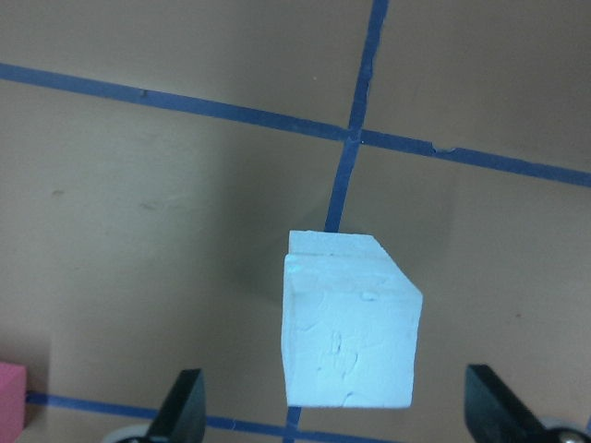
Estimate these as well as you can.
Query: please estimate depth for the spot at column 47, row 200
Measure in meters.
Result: 0.322 m or so.
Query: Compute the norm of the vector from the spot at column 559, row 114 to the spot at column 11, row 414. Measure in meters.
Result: That's roughly 0.469 m.
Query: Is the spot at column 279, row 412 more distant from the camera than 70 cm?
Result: nope
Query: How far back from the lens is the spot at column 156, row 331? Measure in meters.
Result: Roughly 0.352 m.
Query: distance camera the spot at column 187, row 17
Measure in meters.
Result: Roughly 0.293 m from the viewpoint.
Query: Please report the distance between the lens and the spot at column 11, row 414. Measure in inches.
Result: I'd say 12.7 in.
